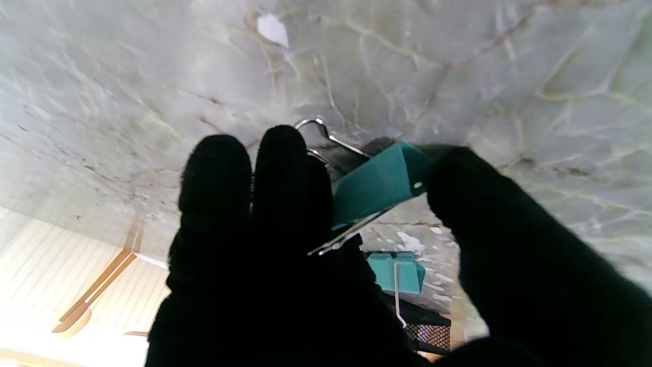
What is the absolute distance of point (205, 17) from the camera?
3.09 inches

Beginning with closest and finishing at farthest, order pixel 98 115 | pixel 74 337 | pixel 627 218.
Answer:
pixel 627 218
pixel 98 115
pixel 74 337

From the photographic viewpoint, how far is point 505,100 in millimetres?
79

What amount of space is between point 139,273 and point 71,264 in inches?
3.71

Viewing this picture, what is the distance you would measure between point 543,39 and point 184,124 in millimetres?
127

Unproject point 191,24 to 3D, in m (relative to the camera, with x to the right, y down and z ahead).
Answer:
(-0.037, -0.047, 0.081)

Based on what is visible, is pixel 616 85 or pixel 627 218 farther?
pixel 627 218

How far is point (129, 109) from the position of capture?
124 millimetres

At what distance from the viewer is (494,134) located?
90 millimetres

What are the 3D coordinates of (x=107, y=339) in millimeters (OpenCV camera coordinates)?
(-312, 227, 405)

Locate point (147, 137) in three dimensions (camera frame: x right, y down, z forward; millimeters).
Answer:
(-88, -24, 141)

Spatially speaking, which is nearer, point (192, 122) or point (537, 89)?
point (537, 89)

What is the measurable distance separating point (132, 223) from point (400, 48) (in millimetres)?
326

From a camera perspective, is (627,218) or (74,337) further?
(74,337)

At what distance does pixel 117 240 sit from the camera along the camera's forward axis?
0.410m

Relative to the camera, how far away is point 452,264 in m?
0.193

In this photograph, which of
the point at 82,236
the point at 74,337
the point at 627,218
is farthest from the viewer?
the point at 82,236

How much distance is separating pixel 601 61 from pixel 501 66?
0.021 m

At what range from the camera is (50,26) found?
0.093 m

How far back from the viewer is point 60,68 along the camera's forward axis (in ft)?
0.361

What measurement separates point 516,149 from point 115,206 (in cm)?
30.8

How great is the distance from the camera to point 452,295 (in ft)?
0.859

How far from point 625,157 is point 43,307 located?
1.954 feet
